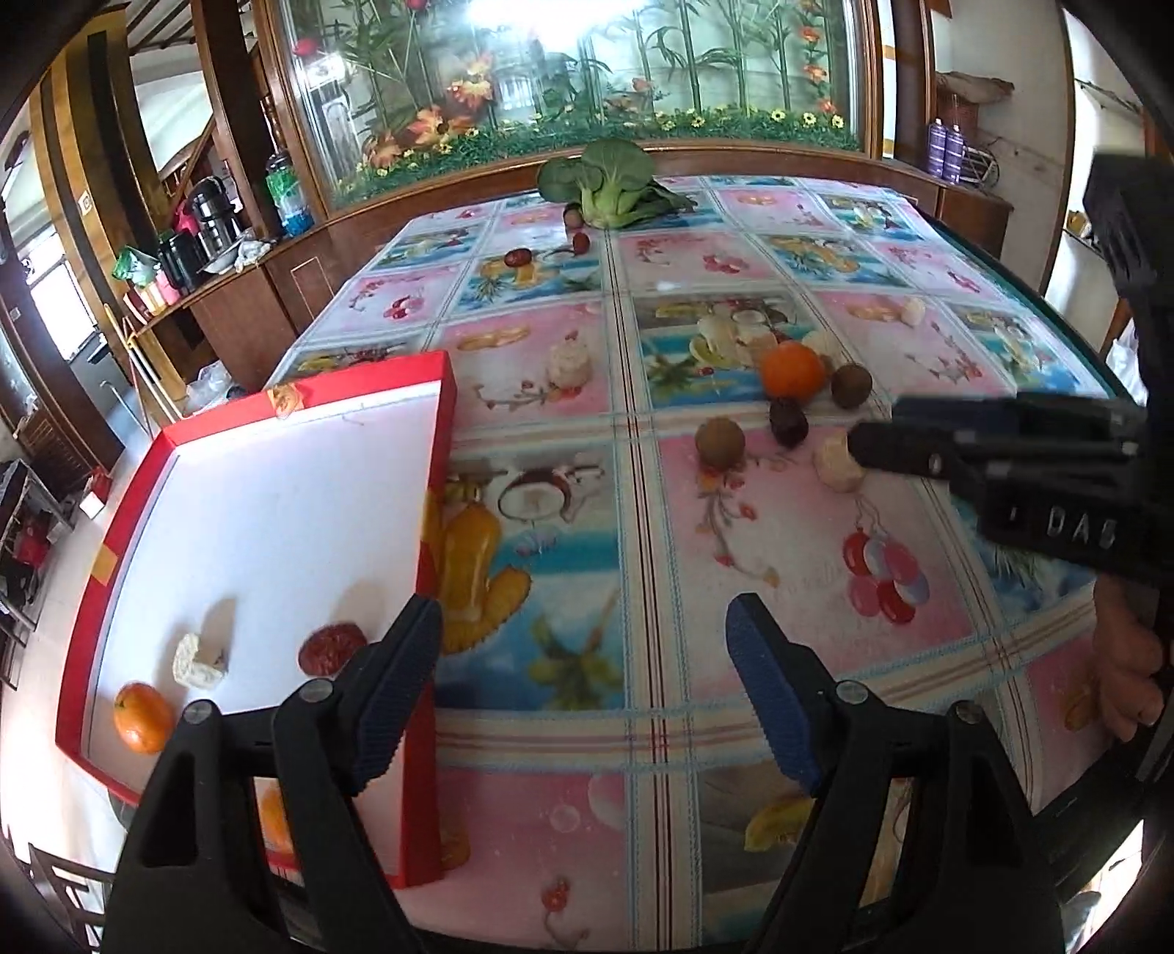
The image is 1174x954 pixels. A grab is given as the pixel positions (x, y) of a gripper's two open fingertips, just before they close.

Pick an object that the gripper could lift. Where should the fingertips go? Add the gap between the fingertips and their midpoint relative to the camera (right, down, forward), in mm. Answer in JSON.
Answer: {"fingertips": [[533, 378], [608, 364]], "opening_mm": 45, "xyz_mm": [-7, -66, 258]}

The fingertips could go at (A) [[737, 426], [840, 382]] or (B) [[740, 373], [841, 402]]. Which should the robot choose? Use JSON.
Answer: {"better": "B", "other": "blocked"}

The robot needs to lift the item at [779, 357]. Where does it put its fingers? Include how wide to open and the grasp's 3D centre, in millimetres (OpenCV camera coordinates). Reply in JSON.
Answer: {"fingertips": [[731, 375], [845, 416]], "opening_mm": 66, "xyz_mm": [108, -47, 216]}

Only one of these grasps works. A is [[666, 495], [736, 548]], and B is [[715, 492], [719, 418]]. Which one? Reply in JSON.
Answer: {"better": "B", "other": "misses"}

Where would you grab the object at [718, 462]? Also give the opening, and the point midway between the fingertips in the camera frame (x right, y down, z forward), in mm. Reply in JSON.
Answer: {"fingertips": [[671, 447], [765, 459]], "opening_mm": 44, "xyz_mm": [62, -14, 201]}

